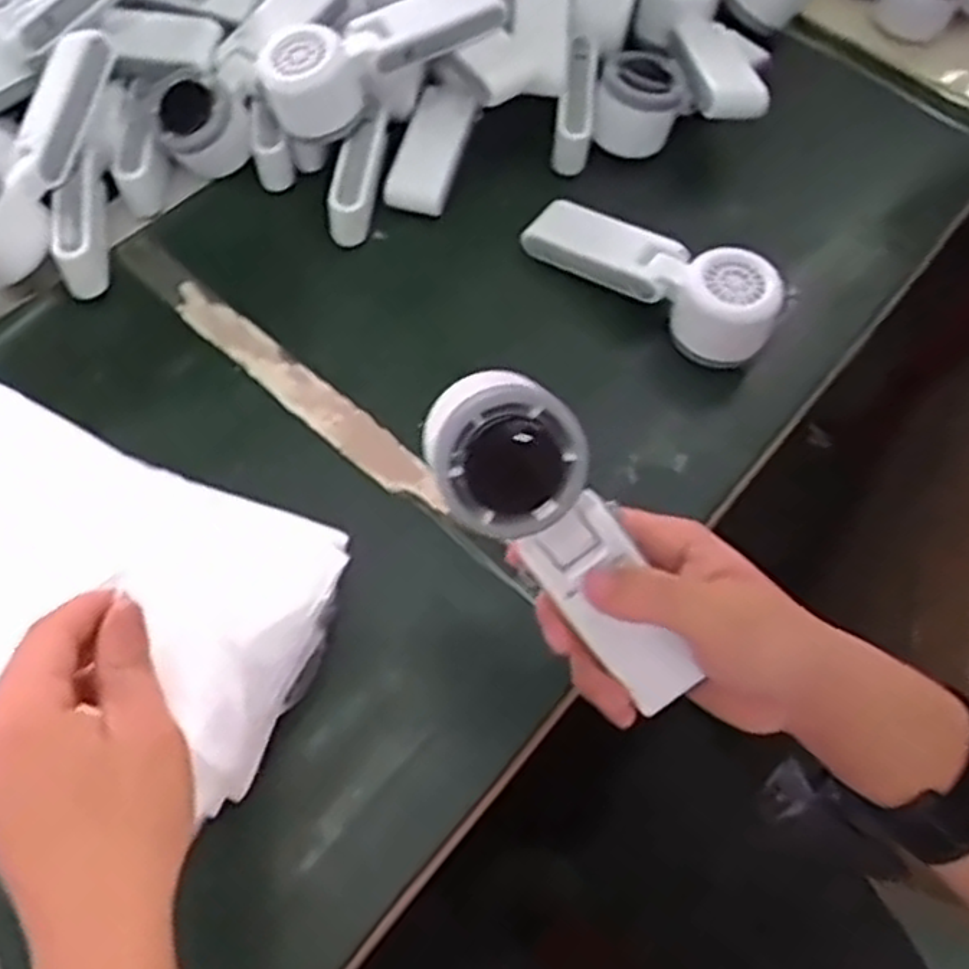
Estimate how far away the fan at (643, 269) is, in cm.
60.0
